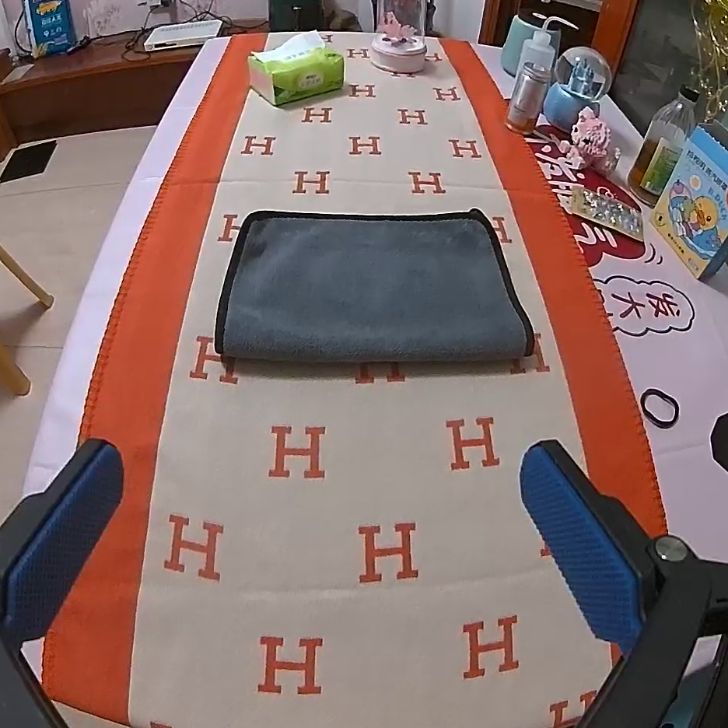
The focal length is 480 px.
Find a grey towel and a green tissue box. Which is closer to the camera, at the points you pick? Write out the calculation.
Grey towel: pixel (313, 285), depth ~ 47.1 cm
Green tissue box: pixel (300, 68), depth ~ 68.6 cm
Comparison: 47.1 < 68.6
Closer to the camera: grey towel
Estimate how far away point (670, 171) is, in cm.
53.0
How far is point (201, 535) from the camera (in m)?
0.336
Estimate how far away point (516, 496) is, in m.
0.353
